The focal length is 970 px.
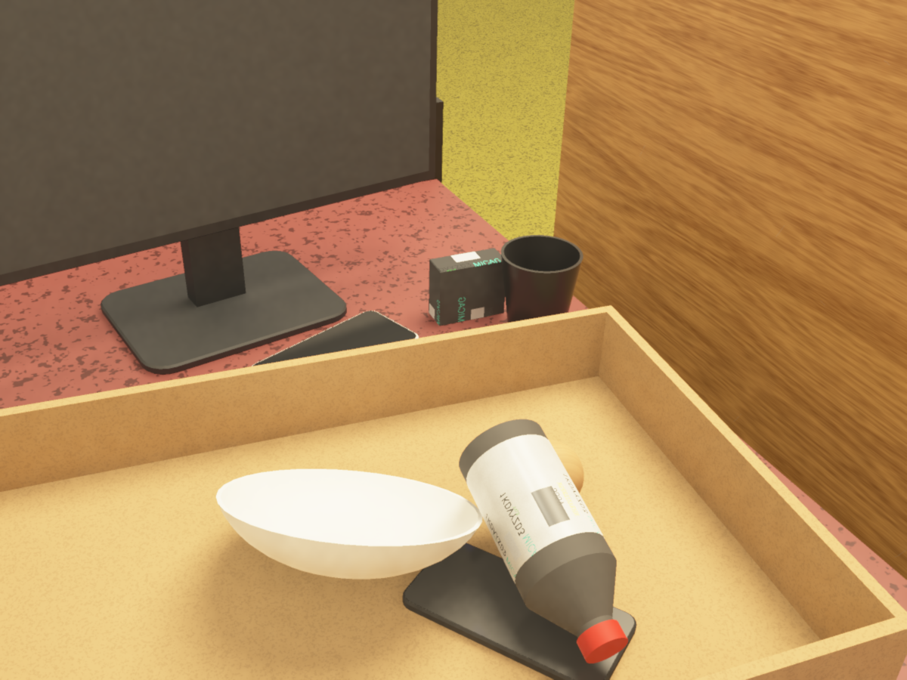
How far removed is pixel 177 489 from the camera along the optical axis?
0.780 m

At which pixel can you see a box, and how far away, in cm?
(465, 286), 99.3 cm

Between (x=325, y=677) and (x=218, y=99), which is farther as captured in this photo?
(x=218, y=99)

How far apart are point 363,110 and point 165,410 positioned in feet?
1.284

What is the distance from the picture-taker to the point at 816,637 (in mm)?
669

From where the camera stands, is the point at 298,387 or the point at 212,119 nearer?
the point at 298,387

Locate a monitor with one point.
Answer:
[204, 149]

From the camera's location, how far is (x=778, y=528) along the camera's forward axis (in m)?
0.693

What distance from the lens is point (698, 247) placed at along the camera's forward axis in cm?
118.0

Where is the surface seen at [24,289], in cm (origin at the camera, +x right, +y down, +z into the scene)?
(-46.5, -5.5, 104.9)

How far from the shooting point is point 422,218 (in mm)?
1223

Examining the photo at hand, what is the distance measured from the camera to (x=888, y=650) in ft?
1.942

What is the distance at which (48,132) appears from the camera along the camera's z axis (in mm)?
830

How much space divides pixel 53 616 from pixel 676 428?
49.7 cm

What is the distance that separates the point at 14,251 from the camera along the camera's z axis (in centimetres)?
86.0

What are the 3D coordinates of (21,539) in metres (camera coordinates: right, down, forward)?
(-0.325, 0.150, 0.729)

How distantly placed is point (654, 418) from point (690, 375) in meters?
0.433

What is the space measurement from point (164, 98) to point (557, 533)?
0.534 metres

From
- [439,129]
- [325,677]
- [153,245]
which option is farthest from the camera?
[439,129]
